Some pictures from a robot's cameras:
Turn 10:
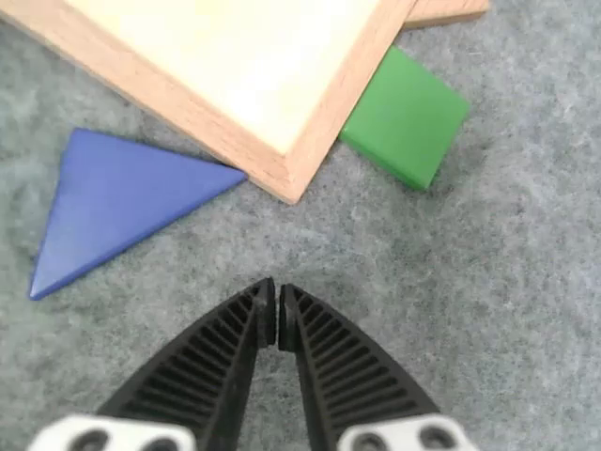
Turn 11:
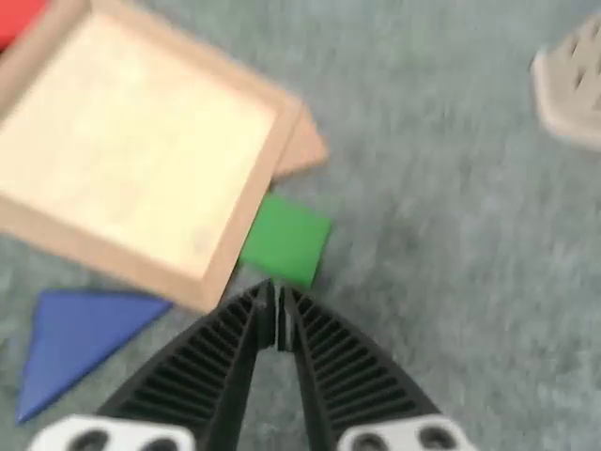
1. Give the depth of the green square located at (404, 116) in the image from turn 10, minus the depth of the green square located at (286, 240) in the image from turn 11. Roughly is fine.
-2 inches.
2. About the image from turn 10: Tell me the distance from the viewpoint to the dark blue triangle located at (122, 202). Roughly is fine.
4 inches.
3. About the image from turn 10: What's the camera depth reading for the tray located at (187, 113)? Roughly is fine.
5 inches.
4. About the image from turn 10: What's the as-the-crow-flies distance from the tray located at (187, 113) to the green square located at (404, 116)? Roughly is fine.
3 inches.
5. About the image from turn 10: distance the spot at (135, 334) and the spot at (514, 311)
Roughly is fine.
5 inches.
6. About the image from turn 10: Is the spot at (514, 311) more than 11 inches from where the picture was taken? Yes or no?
No.
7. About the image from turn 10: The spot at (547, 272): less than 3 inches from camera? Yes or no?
No.
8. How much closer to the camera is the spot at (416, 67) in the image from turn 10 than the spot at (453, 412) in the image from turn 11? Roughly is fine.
2 inches.
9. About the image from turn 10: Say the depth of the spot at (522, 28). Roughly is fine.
6 inches.
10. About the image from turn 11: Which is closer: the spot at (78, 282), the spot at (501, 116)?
The spot at (78, 282).
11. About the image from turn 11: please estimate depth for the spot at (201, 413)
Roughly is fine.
3 inches.
